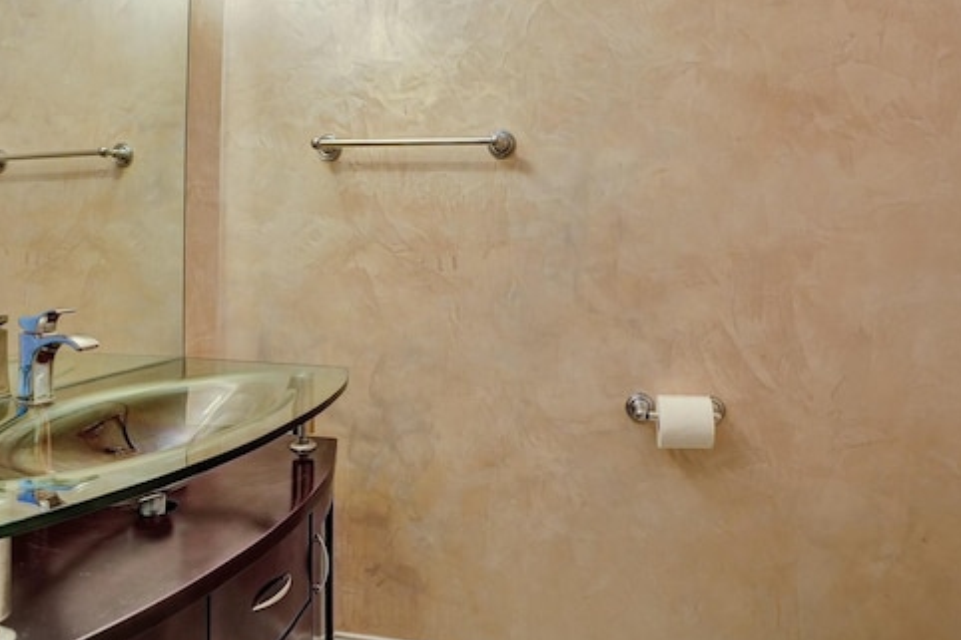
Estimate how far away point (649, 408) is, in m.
1.444
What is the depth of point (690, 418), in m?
1.355
